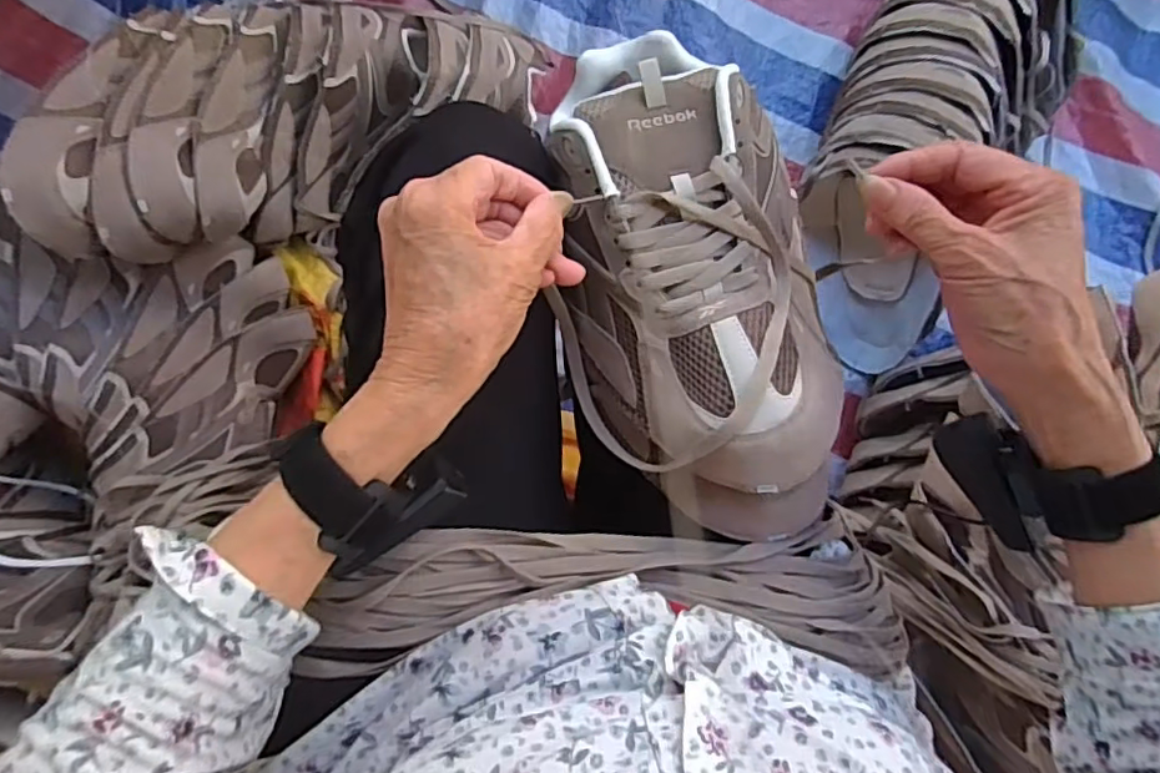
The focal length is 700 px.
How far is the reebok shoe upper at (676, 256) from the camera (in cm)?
38.4
